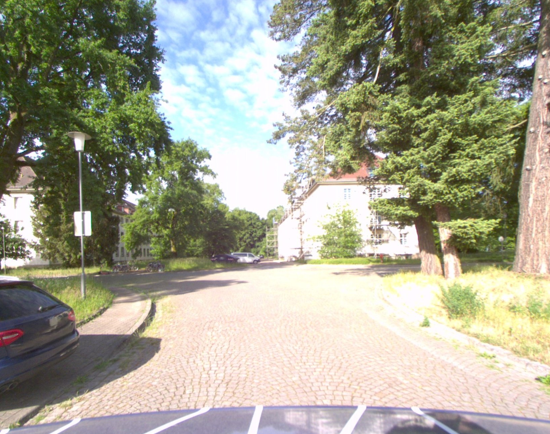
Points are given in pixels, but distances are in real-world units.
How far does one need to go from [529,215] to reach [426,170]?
3857mm

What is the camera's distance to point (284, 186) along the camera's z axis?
15.1 m

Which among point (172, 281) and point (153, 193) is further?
point (153, 193)

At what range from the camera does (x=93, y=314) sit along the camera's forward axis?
7.75 meters

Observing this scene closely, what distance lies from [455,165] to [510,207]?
8338 mm

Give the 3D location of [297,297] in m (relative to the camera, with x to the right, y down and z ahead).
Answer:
(0.80, 3.05, 11.25)

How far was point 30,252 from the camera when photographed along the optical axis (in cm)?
3485

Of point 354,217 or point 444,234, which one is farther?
point 354,217

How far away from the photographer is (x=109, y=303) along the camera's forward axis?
9674 mm

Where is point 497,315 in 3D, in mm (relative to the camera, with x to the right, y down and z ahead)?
(4429, 1988, 6134)

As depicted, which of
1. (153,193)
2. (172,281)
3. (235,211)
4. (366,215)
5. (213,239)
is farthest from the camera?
(235,211)

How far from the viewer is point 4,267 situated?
36.8 m

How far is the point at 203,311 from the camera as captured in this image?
8938 mm

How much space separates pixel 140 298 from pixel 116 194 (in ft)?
61.0

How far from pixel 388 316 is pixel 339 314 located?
49.5 inches

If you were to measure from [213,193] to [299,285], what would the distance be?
64424mm

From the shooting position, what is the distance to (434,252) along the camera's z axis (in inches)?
509

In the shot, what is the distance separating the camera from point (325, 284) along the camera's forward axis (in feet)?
51.4

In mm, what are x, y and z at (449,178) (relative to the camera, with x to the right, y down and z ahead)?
(5273, -1102, 9742)

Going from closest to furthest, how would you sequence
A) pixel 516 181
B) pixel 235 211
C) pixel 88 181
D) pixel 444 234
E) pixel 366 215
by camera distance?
pixel 444 234 < pixel 516 181 < pixel 88 181 < pixel 366 215 < pixel 235 211

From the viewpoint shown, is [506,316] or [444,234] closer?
[506,316]

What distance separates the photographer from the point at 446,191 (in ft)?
32.9

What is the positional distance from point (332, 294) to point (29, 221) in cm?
3850
